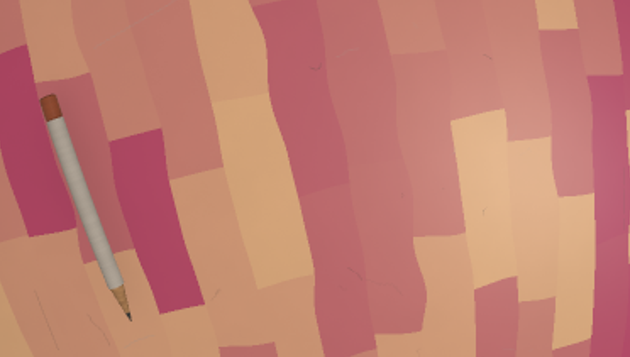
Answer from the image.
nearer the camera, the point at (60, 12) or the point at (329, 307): the point at (60, 12)
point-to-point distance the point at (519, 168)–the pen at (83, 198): 229 mm
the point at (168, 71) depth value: 233 mm
